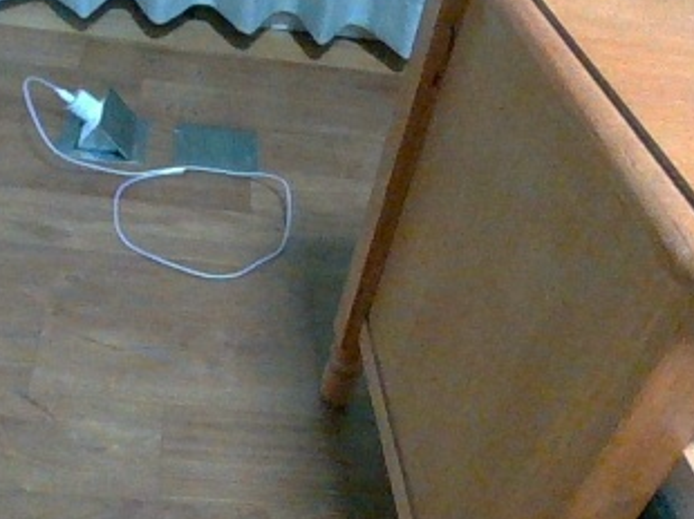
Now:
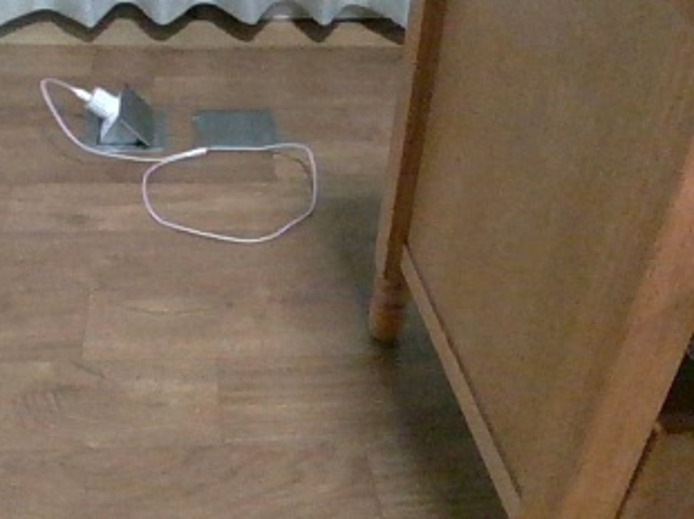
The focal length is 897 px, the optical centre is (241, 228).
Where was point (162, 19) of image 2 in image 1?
[158, 17]
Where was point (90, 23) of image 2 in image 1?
[84, 13]
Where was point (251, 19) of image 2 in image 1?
[249, 28]
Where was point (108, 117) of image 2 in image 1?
[89, 121]
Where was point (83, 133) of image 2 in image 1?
[63, 134]
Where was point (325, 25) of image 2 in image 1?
[323, 44]
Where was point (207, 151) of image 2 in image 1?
[184, 170]
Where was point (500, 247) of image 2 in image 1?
[453, 373]
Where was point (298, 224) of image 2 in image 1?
[266, 264]
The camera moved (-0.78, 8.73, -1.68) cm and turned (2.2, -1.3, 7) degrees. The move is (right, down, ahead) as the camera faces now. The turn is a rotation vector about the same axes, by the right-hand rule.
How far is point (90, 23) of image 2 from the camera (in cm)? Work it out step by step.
Match in image 1: (84, 13)
Lens distortion: small
With the camera's turn undone = (84, 13) rotated by (-2.2, 1.3, -7) degrees = (83, 69)
Disparity in y = 69 − 23 = 46 px
Pixels from centre = 69 − 228 = -159 px
Depth = (focal length × move down − pixels from centre × move ahead) / disparity = (897 × 8.73 − (-159) × (-1.68)) / 46 = (7830.81 − 267.12) / 46 = 7563.69 / 46 = 164.4 cm
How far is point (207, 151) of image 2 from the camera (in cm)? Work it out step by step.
Match in image 1: (184, 170)
Lens distortion: small
With the camera's turn undone = (184, 170) rotated by (-2.2, 1.3, -7) degrees = (200, 211)
Disparity in y = 211 − 151 = 60 px
Pixels from centre = 211 − 228 = -17 px
Depth = (focal length × move down − pixels from centre × move ahead) / disparity = (897 × 8.73 − (-17) × (-1.68)) / 60 = (7830.81 − 28.56) / 60 = 7802.25 / 60 = 130.0 cm
